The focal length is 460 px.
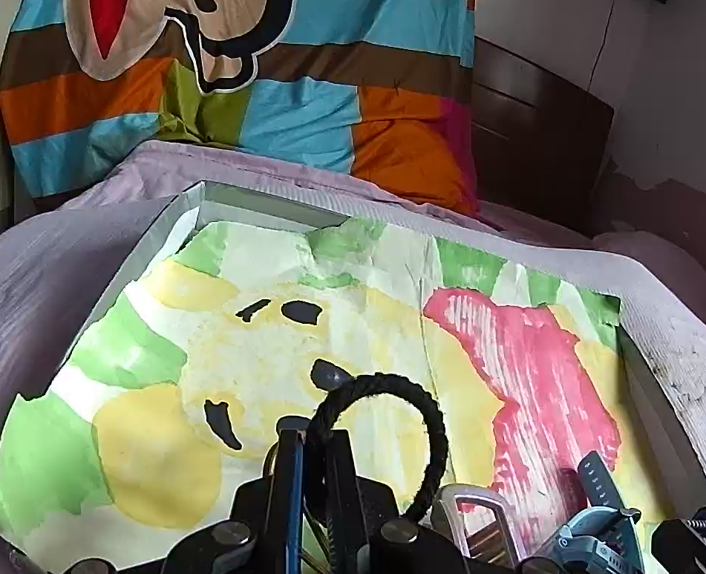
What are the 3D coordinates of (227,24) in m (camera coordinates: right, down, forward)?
(-0.324, -0.733, 1.077)

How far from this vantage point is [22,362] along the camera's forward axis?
0.154m

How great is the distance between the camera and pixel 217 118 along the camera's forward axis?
3.367 ft

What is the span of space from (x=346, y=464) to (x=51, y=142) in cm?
116.1

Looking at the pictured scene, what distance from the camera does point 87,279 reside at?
0.229m

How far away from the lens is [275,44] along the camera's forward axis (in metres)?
1.124

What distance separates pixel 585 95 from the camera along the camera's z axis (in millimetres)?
1444

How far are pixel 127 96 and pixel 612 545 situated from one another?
1127 millimetres

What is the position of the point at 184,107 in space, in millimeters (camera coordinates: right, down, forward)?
(-396, -444, 995)

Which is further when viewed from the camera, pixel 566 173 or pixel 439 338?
pixel 566 173

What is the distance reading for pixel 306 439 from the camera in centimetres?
11.6

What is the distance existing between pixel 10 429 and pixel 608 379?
1.184 ft

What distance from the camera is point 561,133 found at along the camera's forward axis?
58.73 inches

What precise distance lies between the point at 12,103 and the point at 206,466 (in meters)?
1.185

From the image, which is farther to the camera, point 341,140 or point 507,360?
point 341,140

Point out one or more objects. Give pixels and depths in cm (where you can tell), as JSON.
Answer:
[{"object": "black braided loop bracelet", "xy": [393, 405]}, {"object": "tray", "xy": [171, 220], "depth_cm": 23.8}]

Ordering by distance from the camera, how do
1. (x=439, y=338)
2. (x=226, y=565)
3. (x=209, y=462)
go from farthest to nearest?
(x=439, y=338), (x=209, y=462), (x=226, y=565)

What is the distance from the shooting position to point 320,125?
1.072 m
